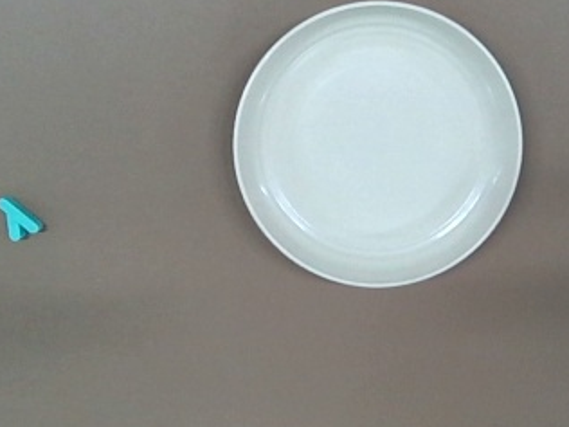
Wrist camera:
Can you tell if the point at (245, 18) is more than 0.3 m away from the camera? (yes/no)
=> Yes
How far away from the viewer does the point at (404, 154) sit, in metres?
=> It's 0.49 m away.
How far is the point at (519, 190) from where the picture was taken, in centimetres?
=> That's 49 cm.
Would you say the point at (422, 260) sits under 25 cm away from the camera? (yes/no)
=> No
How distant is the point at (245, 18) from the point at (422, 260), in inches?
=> Roughly 8 in.
